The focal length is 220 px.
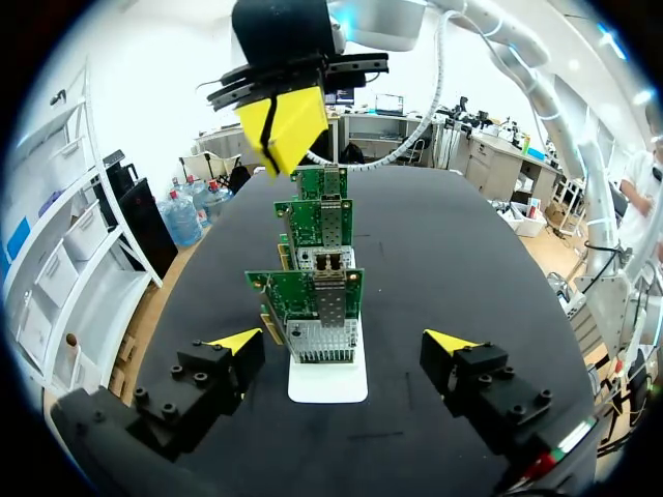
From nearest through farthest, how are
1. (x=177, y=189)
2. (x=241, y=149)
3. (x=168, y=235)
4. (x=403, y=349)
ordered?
(x=403, y=349) < (x=168, y=235) < (x=177, y=189) < (x=241, y=149)

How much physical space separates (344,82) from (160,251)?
177.6cm

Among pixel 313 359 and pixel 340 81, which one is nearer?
pixel 340 81

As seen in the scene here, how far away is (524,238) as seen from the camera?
160.3 centimetres

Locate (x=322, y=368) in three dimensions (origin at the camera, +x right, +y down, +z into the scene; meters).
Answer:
(-0.020, 0.121, 0.206)

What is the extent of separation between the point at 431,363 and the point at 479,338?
0.640 ft

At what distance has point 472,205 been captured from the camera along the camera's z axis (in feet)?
1.571

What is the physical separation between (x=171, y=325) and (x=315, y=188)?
279 mm

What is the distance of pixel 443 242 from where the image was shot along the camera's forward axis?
367mm

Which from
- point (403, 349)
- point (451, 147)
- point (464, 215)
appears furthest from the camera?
point (451, 147)

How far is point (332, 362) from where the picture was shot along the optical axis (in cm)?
18.7

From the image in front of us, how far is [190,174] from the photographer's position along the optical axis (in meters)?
1.704

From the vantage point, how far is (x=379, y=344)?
0.757 ft

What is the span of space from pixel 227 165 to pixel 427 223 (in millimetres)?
2030

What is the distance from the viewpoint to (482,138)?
158.0 cm

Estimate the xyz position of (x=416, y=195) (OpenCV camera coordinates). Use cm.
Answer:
(18.4, -14.2, 49.9)

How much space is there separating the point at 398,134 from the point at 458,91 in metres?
1.140

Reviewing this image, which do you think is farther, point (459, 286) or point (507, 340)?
point (459, 286)

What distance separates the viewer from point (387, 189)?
0.518 meters

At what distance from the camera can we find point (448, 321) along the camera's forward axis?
0.248 metres

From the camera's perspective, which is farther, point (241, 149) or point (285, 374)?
point (241, 149)

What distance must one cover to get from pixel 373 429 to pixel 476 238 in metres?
0.381

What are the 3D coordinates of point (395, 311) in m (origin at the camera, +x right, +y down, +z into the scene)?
(0.068, 0.073, 0.264)
